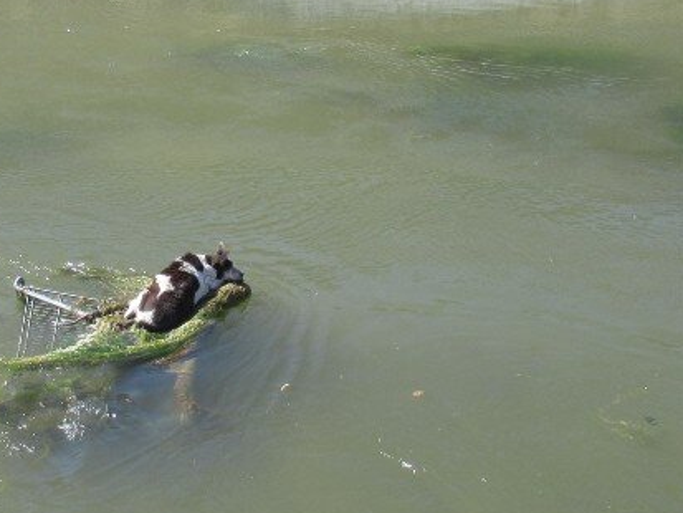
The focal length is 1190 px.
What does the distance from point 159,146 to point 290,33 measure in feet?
7.46

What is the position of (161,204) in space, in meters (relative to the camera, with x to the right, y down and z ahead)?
(-0.80, -0.23, 5.23)

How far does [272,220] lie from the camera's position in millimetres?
5132

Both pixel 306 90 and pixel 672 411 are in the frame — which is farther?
pixel 306 90

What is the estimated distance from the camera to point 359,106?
6513mm

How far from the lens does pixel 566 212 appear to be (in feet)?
17.1

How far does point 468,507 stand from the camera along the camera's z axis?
3.34 meters

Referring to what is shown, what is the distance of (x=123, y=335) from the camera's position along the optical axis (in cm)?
388

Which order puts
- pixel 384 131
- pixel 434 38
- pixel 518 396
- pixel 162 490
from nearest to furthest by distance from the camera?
pixel 162 490, pixel 518 396, pixel 384 131, pixel 434 38

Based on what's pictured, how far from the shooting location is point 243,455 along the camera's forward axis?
347cm

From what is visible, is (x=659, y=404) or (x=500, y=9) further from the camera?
(x=500, y=9)

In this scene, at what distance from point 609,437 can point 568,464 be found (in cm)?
20

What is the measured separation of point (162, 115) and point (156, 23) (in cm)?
202

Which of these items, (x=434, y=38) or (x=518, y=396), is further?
(x=434, y=38)

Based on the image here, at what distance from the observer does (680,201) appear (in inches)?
211

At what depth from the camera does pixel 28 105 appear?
6516 mm

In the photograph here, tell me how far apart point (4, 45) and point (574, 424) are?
526cm

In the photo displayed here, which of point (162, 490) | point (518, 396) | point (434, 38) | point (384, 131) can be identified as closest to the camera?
point (162, 490)

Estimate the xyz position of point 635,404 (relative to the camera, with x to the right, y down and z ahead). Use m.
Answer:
(0.90, 0.46, 3.84)

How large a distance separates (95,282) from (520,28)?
4355 millimetres

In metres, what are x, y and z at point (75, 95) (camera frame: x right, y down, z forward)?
(-1.51, -0.92, 6.71)

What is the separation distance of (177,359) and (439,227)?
1599 millimetres

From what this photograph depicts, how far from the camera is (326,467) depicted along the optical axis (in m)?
3.46
